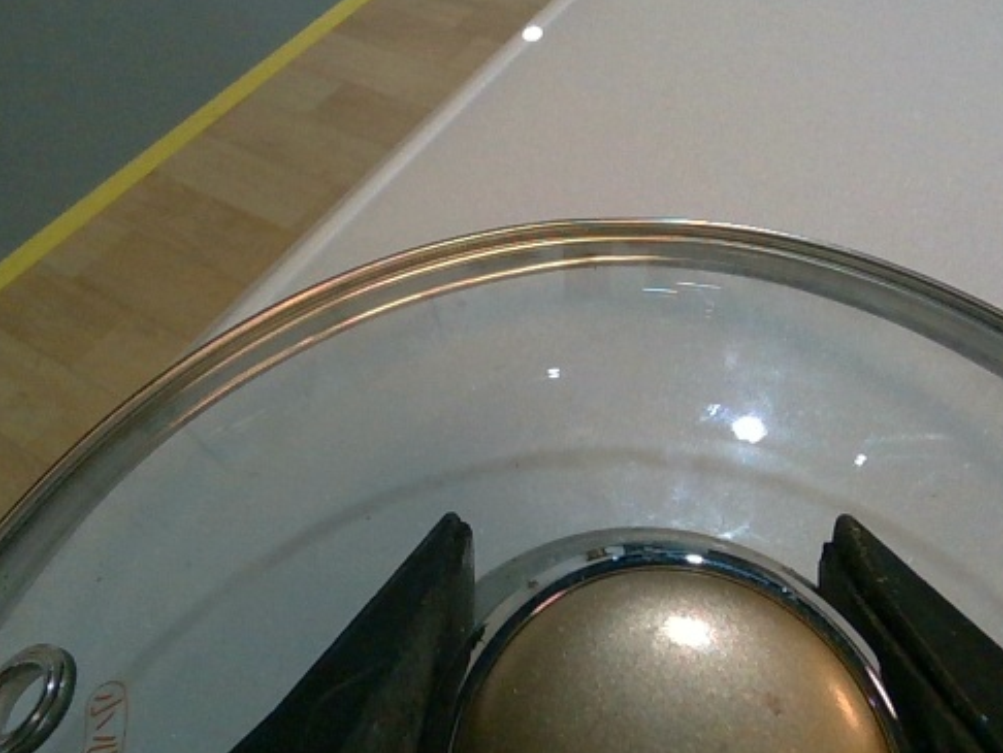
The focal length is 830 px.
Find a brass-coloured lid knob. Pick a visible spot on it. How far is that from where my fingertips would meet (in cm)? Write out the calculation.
Where the fingertips would meet: pixel (642, 542), depth ≈ 10.2 cm
Brass-coloured lid knob: pixel (665, 708), depth ≈ 7.4 cm
Ahead = object depth - fingertip depth = 7.4 - 10.2 = -2.8 cm
Right of the fingertips ≈ 0.0 cm
Down from the fingertips ≈ 0.9 cm
Straight-line distance = √(ahead² + right² + down²) = √((-2.8)² + 0.0² + 0.9²) = 2.9 cm
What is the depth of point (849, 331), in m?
0.174
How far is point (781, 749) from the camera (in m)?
0.072
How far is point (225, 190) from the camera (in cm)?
142.3
